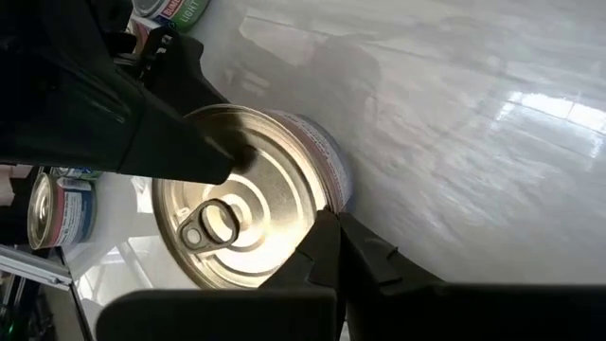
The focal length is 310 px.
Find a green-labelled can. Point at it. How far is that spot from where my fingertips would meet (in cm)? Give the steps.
Where the fingertips would meet: at (336, 223), depth ≈ 10.9 cm
Green-labelled can: at (173, 15), depth ≈ 24.7 cm
Ahead = object depth − fingertip depth = 24.7 − 10.9 = 13.8 cm
Right of the fingertips ≈ -11.8 cm
Down from the fingertips ≈ -14.4 cm
Total distance = √(ahead² + right² + down²) = √(13.8² + (-11.8)² + (-14.4)²) = 23.2 cm
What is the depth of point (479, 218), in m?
0.12
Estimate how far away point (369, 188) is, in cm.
14.8
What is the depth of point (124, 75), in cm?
10.4
